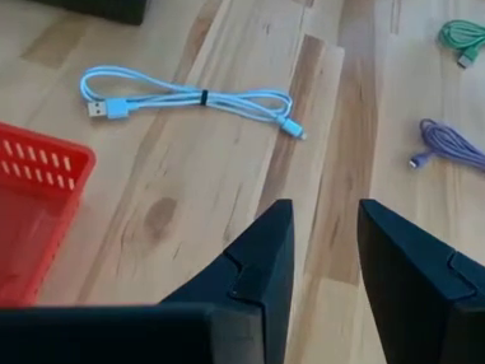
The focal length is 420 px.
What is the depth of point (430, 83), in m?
0.431
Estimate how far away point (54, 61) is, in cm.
32.6
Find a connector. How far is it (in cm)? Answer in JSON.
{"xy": [112, 107], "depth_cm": 31.1}
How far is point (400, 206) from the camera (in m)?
0.350
